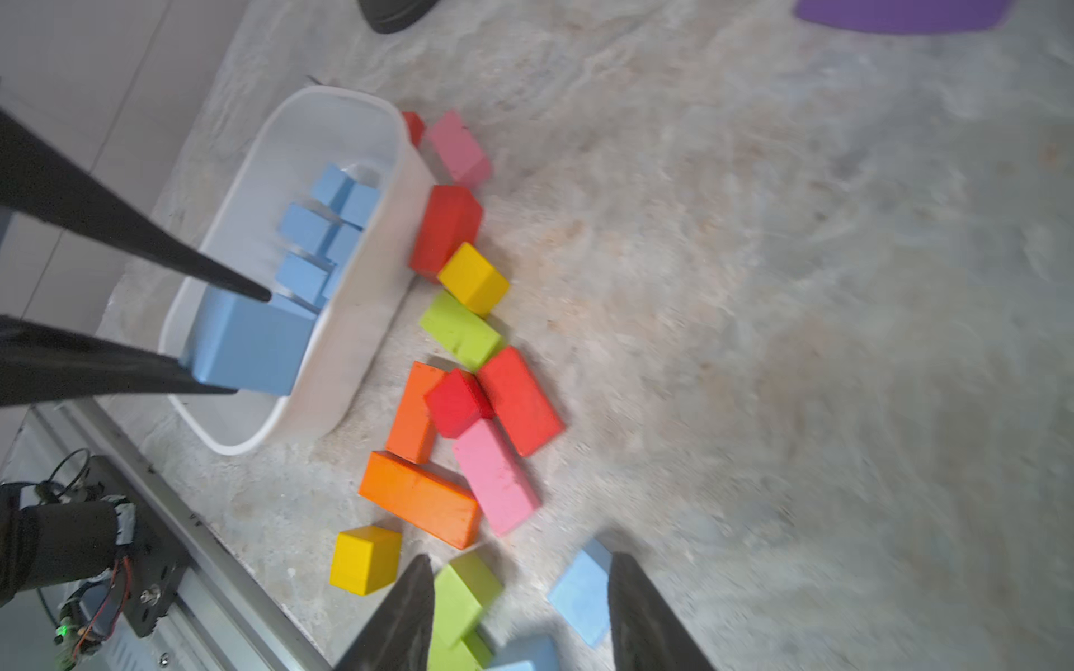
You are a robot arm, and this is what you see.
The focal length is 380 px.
What gripper opening do I need for the yellow block at pixel (475,283)?
Answer: 4.1 cm
Set the gripper width for the green block at pixel (453,325): how wide is it?
Answer: 3.0 cm
Pick the farther one: the blue block at pixel (248,341) or the yellow block at pixel (475,283).
Answer: The yellow block
